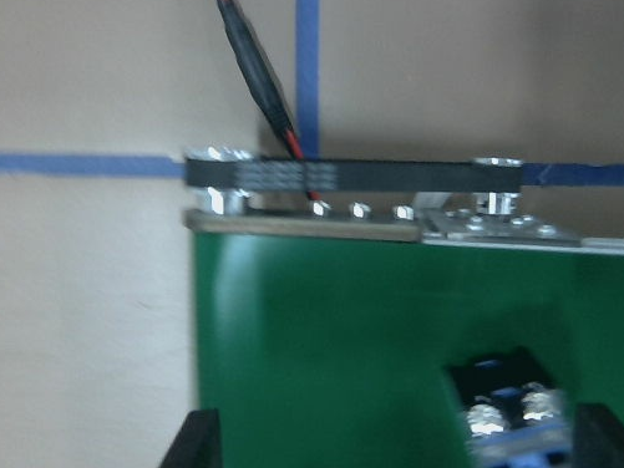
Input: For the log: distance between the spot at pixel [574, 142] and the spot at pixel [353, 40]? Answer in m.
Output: 0.107 m.
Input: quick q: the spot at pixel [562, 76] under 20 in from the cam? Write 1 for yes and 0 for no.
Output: 1
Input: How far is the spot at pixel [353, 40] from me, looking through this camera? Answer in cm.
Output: 24.7 cm.
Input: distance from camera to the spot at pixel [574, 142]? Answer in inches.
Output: 9.7 in.
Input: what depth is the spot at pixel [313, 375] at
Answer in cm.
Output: 20.2 cm.
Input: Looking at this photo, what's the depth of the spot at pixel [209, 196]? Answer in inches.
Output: 7.7 in.
